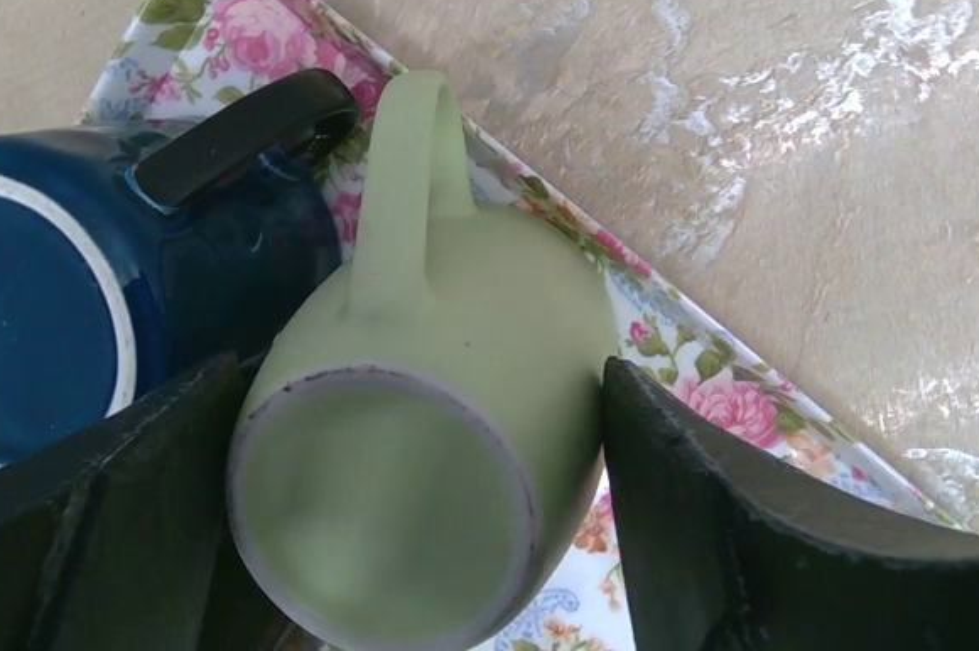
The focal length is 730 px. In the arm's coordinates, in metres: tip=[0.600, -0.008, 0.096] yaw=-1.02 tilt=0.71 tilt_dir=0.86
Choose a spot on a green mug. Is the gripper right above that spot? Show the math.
Green mug: pixel (416, 457)
Spot straight below the gripper: (421, 371)
Error right in the image ≈ 0.009 m
Error up in the image ≈ -0.003 m
Image right, in the arm's axes = (cos(yaw), sin(yaw)) = (cos(-1.02), sin(-1.02)) = (0.523, -0.852)
Image up, in the arm's axes = (-sin(yaw), cos(yaw)) = (0.852, 0.523)
Move = error right * image right + error up * image up = 0.009 * (0.523, -0.852) + (-0.003) * (0.852, 0.523) = (0.002, -0.009) m
Goal = tip + move = (0.600, -0.008) + (0.002, -0.009) = (0.602, -0.017) m
Distance to move = sqrt(0.002^2 + (-0.009)^2) = 0.009 m
Lined up (within 0.02 m)? 0.009 < 0.02, so yes
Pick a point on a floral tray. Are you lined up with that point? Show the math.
Floral tray: pixel (232, 26)
Spot straight below the gripper: (421, 371)
Error right in the image ≈ -0.080 m
Error up in the image ≈ 0.078 m
Image right, in the arm's axes = (cos(yaw), sin(yaw)) = (cos(-1.02), sin(-1.02)) = (0.523, -0.852)
Image up, in the arm's axes = (-sin(yaw), cos(yaw)) = (0.852, 0.523)
Move = error right * image right + error up * image up = -0.080 * (0.523, -0.852) + 0.078 * (0.852, 0.523) = (0.025, 0.109) m
Goal = tip + move = (0.600, -0.008) + (0.025, 0.109) = (0.625, 0.101) m
Distance to move = sqrt(0.025^2 + 0.109^2) = 0.112 m
Lined up (within 0.02 m)? 0.112 >= 0.02, so no
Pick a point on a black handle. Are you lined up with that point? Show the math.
Black handle: pixel (297, 115)
Spot straight below the gripper: (421, 371)
Error right in the image ≈ -0.037 m
Error up in the image ≈ 0.051 m
Image right, in the arm's axes = (cos(yaw), sin(yaw)) = (cos(-1.02), sin(-1.02)) = (0.523, -0.852)
Image up, in the arm's axes = (-sin(yaw), cos(yaw)) = (0.852, 0.523)
Move = error right * image right + error up * image up = -0.037 * (0.523, -0.852) + 0.051 * (0.852, 0.523) = (0.024, 0.058) m
Goal = tip + move = (0.600, -0.008) + (0.024, 0.058) = (0.624, 0.050) m
Distance to move = sqrt(0.024^2 + 0.058^2) = 0.063 m
Lined up (within 0.02 m)? 0.063 >= 0.02, so no
